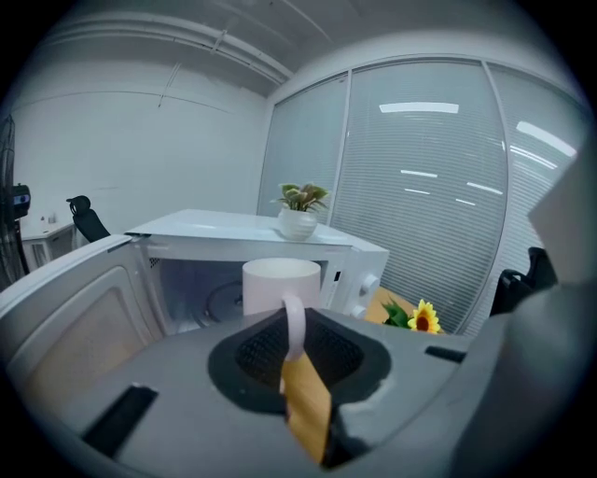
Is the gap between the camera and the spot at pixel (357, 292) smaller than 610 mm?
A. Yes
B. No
A
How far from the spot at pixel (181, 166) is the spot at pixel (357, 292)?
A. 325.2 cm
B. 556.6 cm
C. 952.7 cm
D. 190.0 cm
D
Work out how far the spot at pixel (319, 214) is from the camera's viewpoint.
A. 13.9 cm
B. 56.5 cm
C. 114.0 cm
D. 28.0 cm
C
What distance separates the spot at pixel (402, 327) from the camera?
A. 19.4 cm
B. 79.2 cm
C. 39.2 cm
A
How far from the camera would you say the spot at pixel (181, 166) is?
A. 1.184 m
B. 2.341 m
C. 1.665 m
A
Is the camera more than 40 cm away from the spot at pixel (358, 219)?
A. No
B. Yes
B
